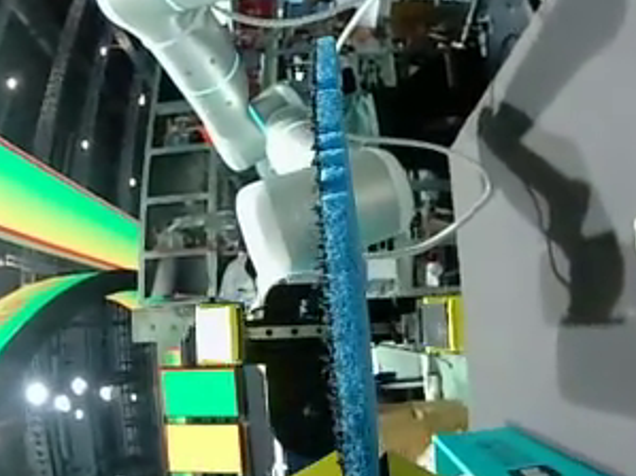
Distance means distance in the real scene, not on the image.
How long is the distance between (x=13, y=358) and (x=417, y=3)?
17.206ft

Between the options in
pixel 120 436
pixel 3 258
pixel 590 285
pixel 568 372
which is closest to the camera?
pixel 590 285

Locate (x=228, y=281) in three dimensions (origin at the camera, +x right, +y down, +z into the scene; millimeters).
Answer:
(-519, 242, 2565)

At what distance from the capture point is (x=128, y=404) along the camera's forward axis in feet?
20.93

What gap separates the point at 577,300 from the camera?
472 mm

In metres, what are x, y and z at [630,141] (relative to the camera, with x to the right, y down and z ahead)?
(0.298, -0.105, 0.356)

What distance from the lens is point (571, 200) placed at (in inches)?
19.15

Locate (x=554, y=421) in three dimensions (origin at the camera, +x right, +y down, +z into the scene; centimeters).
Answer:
(32.0, 25.0, 51.8)

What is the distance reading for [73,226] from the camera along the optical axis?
15.115 ft

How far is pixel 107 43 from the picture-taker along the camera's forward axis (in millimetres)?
5592

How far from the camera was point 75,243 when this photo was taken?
4.71 metres

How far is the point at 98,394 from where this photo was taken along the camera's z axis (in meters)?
5.79

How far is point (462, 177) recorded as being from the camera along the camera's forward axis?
0.94m

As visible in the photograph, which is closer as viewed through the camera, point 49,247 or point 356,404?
point 356,404

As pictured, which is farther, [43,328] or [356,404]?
[43,328]

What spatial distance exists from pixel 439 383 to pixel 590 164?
12.554ft

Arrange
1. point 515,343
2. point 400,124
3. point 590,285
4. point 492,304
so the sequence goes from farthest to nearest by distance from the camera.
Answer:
point 400,124, point 492,304, point 515,343, point 590,285

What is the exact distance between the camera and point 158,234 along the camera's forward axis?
2467 millimetres

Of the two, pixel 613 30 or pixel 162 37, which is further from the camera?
pixel 162 37

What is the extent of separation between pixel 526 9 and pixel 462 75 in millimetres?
738

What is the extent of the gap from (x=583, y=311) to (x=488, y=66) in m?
2.34

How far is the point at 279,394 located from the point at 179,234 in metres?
2.33

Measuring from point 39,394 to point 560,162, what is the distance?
6.00 meters
